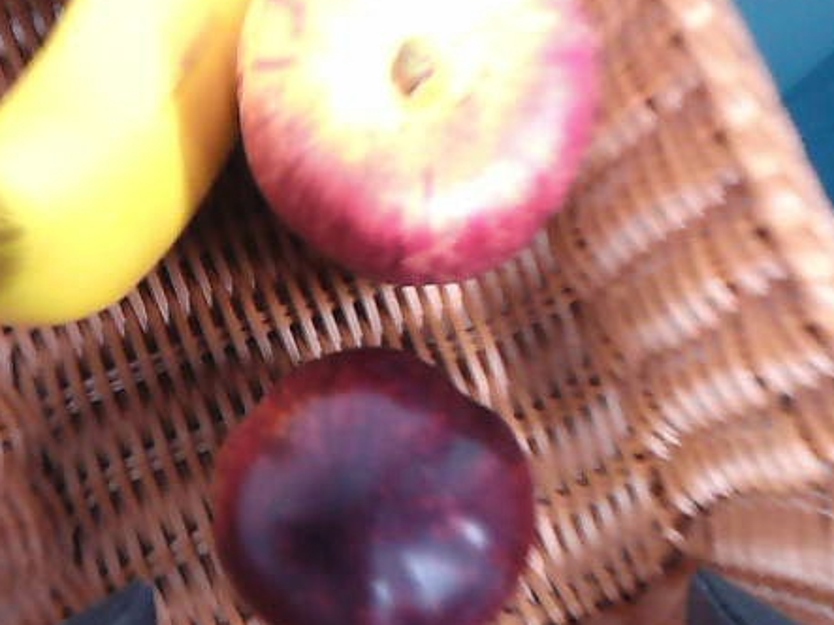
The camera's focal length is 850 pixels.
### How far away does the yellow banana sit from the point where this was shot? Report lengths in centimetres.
14.4

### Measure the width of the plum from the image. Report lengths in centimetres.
5.6

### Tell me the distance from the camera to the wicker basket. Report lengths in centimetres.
16.9

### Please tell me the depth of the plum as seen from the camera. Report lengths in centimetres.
13.7

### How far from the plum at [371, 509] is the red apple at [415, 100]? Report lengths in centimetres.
7.1

